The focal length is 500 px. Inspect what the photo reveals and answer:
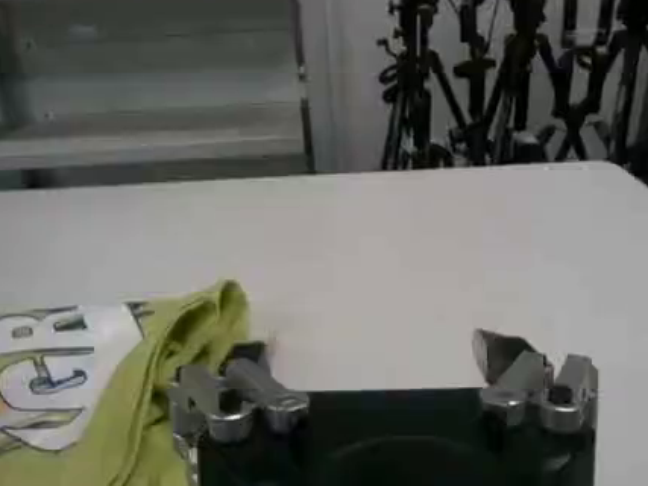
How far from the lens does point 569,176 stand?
0.621m

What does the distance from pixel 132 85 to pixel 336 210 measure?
1148mm

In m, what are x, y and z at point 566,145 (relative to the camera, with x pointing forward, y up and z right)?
(1.271, 0.258, 0.641)

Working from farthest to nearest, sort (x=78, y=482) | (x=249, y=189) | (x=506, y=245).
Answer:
(x=249, y=189) > (x=506, y=245) > (x=78, y=482)

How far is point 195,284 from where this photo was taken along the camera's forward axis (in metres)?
0.472

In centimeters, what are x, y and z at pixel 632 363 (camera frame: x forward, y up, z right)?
(31.4, -8.0, 20.3)

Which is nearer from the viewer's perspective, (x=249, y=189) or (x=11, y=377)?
(x=11, y=377)

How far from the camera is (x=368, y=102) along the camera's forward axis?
1581mm

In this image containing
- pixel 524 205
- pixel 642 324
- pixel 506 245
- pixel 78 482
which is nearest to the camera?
pixel 78 482

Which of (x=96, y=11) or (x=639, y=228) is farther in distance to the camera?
(x=96, y=11)

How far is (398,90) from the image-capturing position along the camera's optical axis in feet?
3.932

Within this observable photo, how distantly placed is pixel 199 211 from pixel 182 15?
99.6 cm

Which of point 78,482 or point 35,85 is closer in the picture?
point 78,482

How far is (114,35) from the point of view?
1.449 m

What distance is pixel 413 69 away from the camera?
1095mm

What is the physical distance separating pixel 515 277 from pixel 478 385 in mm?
142

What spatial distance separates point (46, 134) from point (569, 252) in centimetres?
138.6

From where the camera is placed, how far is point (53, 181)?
1628 mm

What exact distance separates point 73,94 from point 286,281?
136.4cm

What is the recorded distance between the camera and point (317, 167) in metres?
1.079

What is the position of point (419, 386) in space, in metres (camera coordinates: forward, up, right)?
(0.320, -0.092, 0.062)

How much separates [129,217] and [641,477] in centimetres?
57.9

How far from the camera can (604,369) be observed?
312 mm
